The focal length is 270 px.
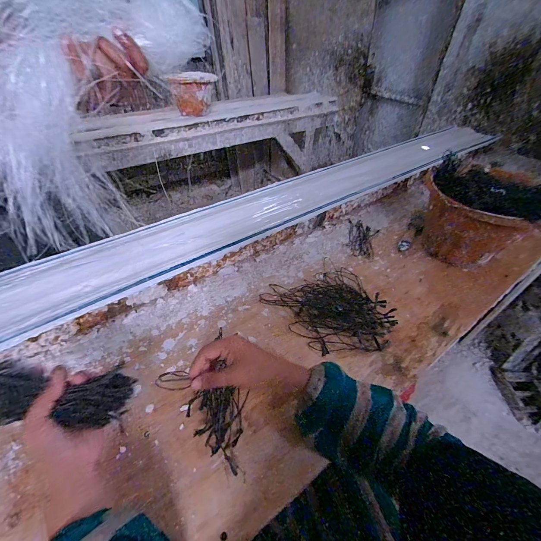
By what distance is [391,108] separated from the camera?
1.786m

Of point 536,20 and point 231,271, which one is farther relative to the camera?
point 536,20

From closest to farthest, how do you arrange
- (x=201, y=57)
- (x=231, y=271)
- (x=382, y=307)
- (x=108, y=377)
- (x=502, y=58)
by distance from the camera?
(x=108, y=377), (x=382, y=307), (x=231, y=271), (x=502, y=58), (x=201, y=57)

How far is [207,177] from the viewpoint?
256.8 centimetres

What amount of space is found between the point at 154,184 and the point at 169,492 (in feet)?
7.889

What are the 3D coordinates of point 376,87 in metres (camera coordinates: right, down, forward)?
(0.717, -1.237, 1.814)

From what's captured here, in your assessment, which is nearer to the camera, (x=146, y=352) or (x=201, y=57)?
(x=146, y=352)

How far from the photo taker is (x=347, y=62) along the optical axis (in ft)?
6.043

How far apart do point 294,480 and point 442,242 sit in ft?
1.895

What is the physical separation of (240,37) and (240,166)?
0.919 meters

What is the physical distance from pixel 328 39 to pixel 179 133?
140.2 centimetres

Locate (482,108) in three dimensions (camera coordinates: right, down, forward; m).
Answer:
(1.038, -0.791, 1.312)

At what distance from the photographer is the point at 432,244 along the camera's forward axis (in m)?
0.655

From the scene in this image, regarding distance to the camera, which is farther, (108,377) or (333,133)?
(333,133)

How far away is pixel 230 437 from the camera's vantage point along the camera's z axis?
0.366 metres

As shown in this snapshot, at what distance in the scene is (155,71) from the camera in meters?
1.907

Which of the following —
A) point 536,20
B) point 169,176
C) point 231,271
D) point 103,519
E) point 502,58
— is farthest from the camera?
point 169,176

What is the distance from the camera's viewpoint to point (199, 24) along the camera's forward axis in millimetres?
1836

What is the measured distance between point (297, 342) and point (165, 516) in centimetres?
28.9

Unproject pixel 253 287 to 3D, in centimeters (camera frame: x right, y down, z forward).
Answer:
(-3.6, 3.8, 57.6)

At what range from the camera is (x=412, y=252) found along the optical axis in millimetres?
664

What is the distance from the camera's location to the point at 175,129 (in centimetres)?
128.5

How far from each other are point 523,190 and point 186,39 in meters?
2.278
